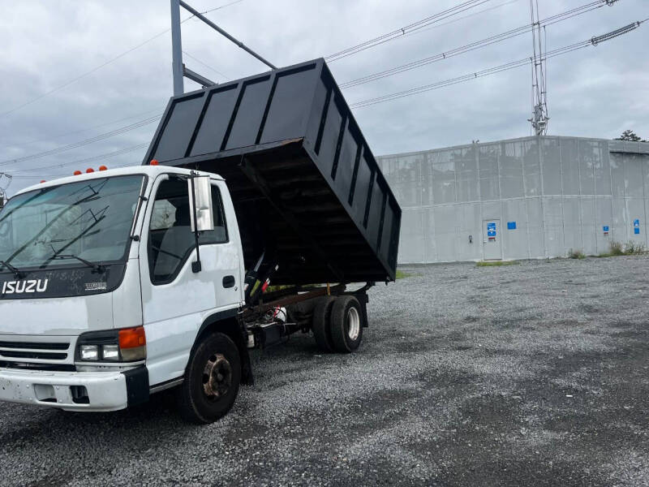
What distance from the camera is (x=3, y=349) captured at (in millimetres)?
4039

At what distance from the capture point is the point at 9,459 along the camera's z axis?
410 centimetres

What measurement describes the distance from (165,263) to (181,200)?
0.65 metres

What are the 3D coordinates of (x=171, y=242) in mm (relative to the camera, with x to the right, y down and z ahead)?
(-1358, -11, 4367)

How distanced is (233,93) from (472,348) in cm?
500

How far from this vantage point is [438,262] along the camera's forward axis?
95.1 ft

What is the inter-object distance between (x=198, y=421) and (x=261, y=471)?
102 cm

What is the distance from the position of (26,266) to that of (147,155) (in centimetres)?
260

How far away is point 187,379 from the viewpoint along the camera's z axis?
4.28 meters

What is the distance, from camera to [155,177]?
434 cm

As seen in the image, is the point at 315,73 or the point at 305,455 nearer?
the point at 305,455

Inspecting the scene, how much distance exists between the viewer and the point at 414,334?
8812mm

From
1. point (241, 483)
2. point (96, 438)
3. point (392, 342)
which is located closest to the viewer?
point (241, 483)

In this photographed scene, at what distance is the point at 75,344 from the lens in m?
3.73

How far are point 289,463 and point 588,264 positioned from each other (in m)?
21.6

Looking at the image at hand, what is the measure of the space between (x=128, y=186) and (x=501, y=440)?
3851 mm

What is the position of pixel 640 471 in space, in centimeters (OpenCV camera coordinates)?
(224, 162, 348)

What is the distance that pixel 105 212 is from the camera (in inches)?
166

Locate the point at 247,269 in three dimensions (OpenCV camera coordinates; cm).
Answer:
(-103, 36, 662)

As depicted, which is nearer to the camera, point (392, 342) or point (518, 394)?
point (518, 394)

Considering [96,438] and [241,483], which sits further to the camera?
[96,438]

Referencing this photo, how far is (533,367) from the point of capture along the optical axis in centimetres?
623

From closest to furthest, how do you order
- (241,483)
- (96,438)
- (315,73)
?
(241,483), (96,438), (315,73)
